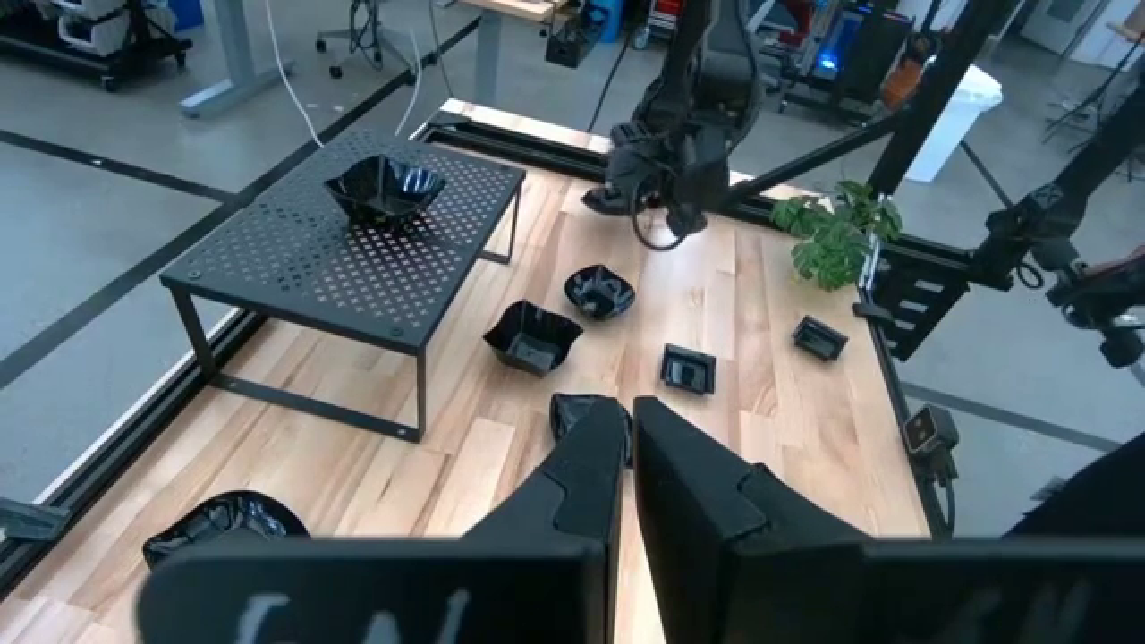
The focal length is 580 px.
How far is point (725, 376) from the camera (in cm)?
68.3
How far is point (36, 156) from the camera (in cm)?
207.2
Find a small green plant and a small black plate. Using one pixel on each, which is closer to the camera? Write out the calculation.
Small green plant: at (836, 229), depth ≈ 81.1 cm
Small black plate: at (383, 190), depth ≈ 54.6 cm
Compare the depths: 54.6 < 81.1
Answer: small black plate
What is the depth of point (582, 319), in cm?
70.7
